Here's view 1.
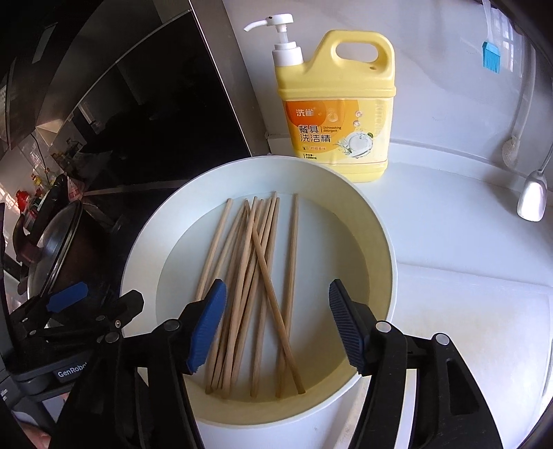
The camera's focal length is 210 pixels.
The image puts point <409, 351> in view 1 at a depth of 6.2 cm.
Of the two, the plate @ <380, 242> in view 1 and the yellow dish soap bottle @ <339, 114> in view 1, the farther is the yellow dish soap bottle.
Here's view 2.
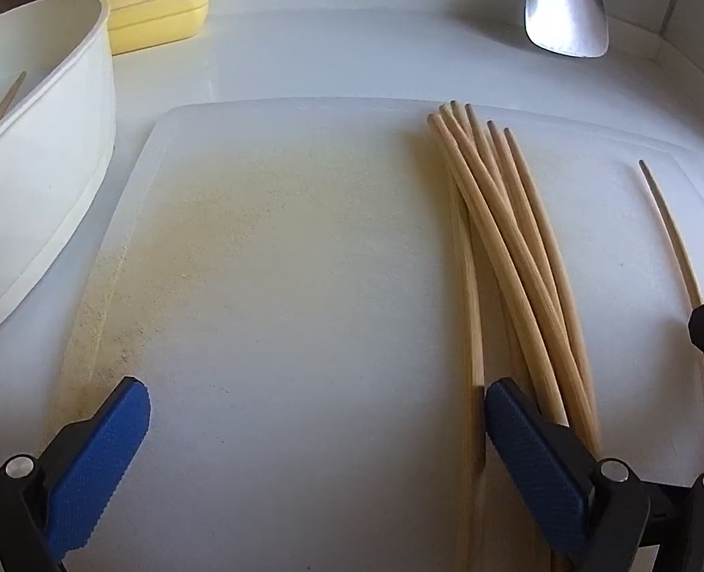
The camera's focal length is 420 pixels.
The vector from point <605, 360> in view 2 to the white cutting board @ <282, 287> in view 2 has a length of 12.0 cm.
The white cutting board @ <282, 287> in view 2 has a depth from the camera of 13.8 cm.
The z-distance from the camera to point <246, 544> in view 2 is 9.3 cm.
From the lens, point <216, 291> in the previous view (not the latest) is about 10.2 cm away.
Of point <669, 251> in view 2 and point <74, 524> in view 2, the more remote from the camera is point <669, 251> in view 2.
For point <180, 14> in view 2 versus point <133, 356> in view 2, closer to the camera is point <133, 356> in view 2.
